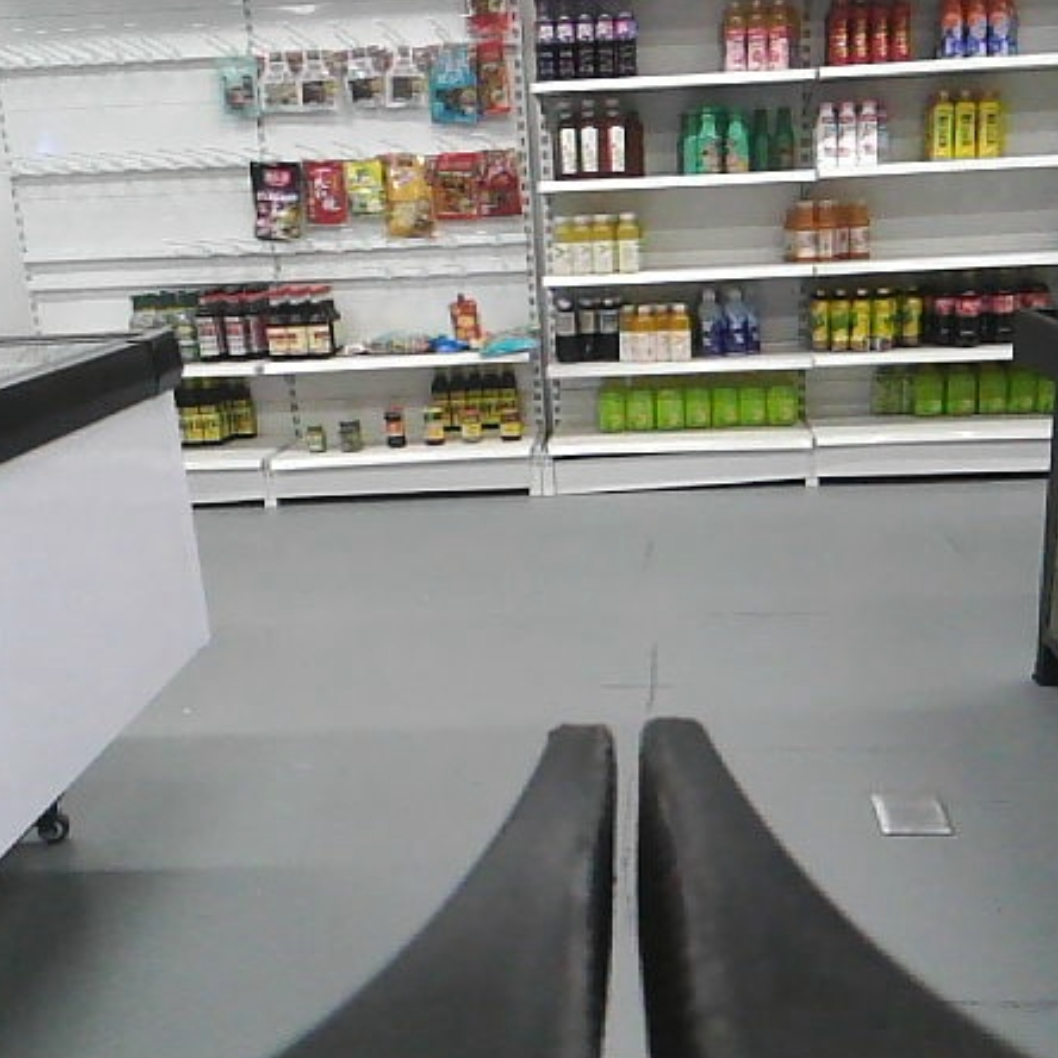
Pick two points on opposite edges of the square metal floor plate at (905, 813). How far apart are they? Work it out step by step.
Actual size ~ 11.5 cm
Opposite edges: (875, 813), (947, 813)
Size in pixels = 947 - 875 = 72 px
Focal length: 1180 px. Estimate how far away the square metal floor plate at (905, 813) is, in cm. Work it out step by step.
Distance from the camera = focal length * actual size / size in pixels = 1180 * 11.5 / 72 = 188.5 cm
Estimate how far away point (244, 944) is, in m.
1.679
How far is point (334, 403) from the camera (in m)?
4.186
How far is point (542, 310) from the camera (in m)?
4.096
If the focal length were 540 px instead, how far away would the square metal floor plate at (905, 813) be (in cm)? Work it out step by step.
Distance from the camera = focal length * actual size / size in pixels = 540 * 11.5 / 72 = 86.2 cm
